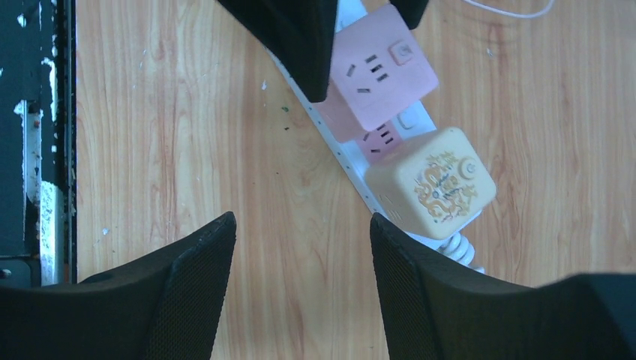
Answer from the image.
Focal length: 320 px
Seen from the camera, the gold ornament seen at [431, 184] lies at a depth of 0.196 metres.
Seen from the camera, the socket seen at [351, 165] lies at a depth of 0.250 metres.
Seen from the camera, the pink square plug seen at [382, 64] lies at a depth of 0.190 metres.
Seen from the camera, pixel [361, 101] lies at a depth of 0.187 metres.
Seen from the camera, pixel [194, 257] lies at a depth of 0.098 metres.
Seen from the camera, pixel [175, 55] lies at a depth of 0.250 metres.
